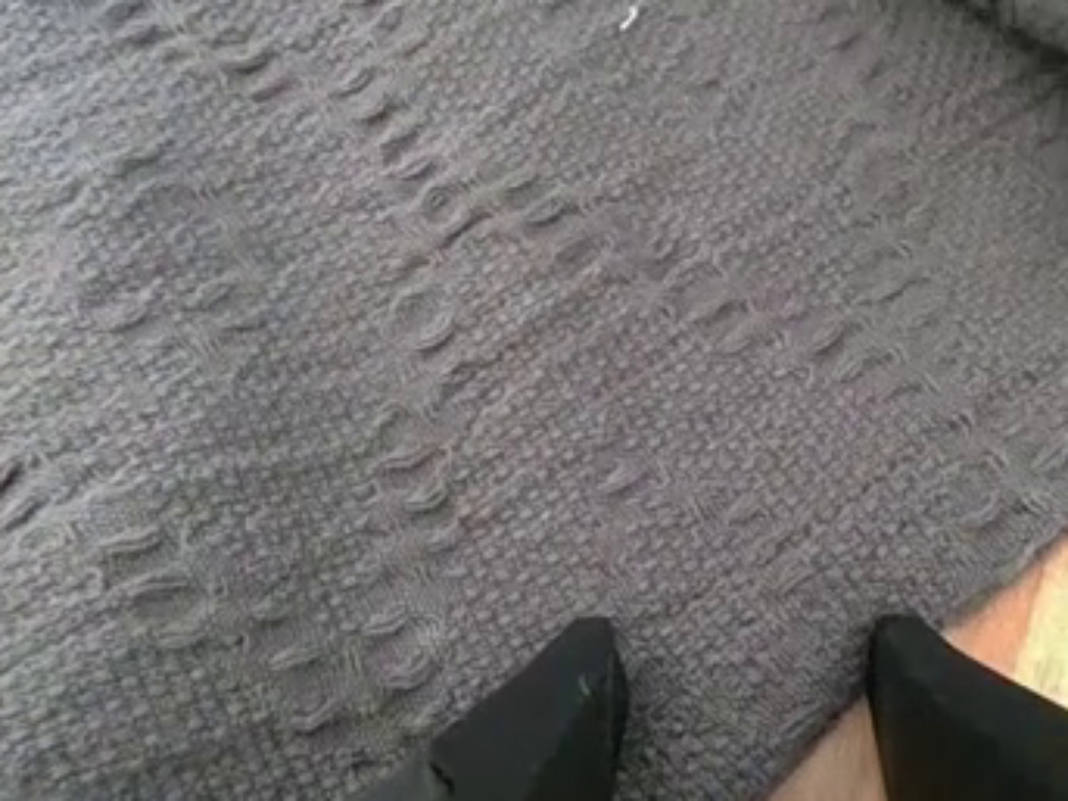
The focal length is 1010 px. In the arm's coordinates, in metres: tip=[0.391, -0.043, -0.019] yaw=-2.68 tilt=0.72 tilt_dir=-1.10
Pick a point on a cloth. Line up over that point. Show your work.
Cloth: at (319, 306)
Going straight down, the gripper lands at: (755, 684)
Gap right in the picture: about -0.050 m
Gap up in the picture: about 0.043 m
Picture right, in the arm's axes = (cos(yaw), sin(yaw)) = (cos(-2.68), sin(-2.68)) = (-0.895, -0.445)
Picture up, in the arm's axes = (-sin(yaw), cos(yaw)) = (0.445, -0.895)
Move = gap right * picture right + gap up * picture up = -0.050 * (-0.895, -0.445) + 0.043 * (0.445, -0.895) = (0.064, -0.016) m
New position = tip + move = (0.391, -0.043) + (0.064, -0.016) = (0.455, -0.059) m
Length of the move = sqrt(0.064^2 + (-0.016)^2) = 0.066 m
Lined up already (within 0.02 m)? 0.066 >= 0.02, so no
